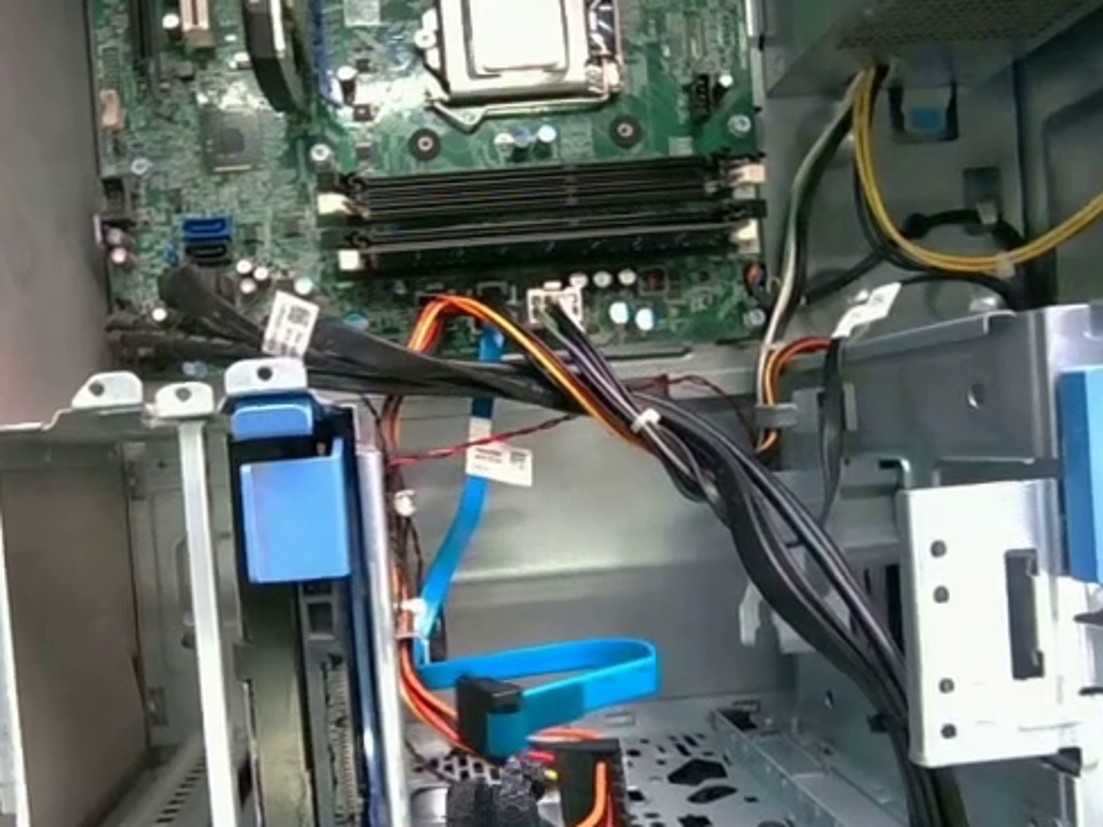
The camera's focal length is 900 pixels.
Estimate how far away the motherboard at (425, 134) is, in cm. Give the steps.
Actual span ≈ 24.3 cm
Edges: (98, 134), (756, 134)
Apparent span = 756 - 98 = 658 px
Depth = focal length * actual span / apparent span = 900 * 24.3 / 658 = 33.2 cm
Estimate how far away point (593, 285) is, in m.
0.331
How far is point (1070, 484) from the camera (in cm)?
19.0
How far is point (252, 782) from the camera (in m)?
0.207
